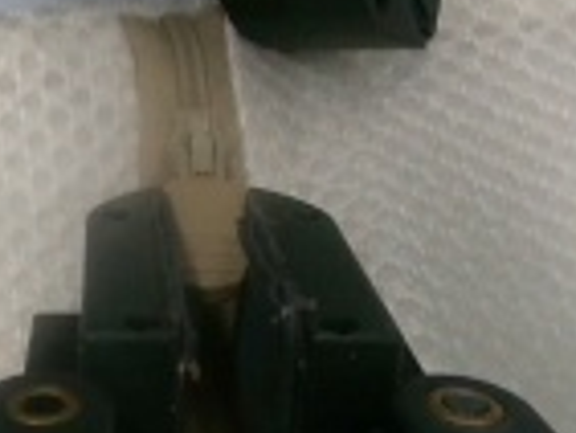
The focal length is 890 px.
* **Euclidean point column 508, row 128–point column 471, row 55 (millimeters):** 12
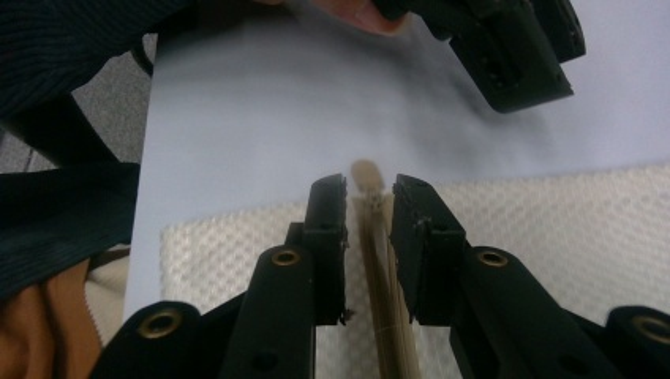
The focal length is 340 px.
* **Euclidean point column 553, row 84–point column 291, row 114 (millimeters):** 103
